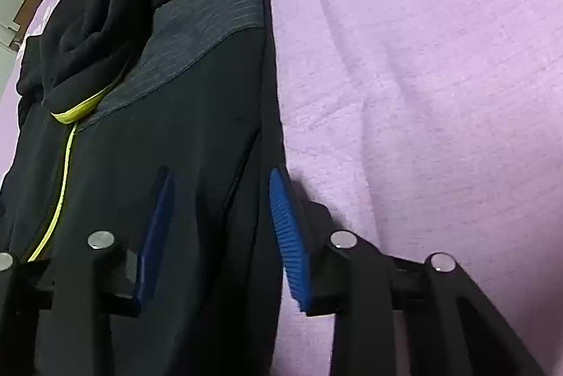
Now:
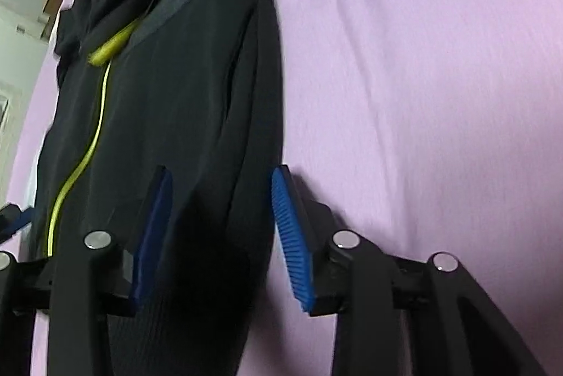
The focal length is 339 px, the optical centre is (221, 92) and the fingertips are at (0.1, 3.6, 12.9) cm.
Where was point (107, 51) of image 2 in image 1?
[73, 114]
